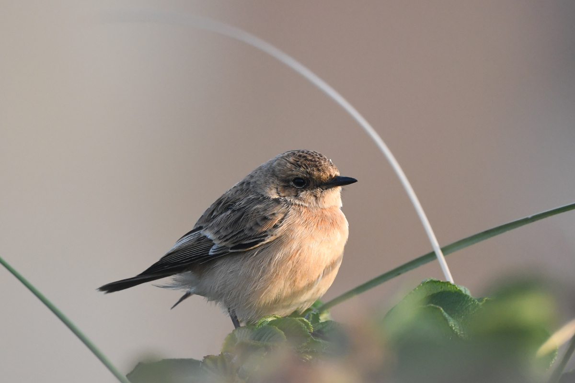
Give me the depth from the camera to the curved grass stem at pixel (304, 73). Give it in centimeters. 24.5
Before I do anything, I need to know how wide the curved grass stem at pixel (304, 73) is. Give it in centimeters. 0.3
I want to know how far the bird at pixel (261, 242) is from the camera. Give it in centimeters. 30.8
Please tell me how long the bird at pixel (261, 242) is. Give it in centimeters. 12.2
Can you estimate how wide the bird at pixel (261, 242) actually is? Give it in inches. 2.5
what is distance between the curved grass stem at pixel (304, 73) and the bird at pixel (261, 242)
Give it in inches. 3.5
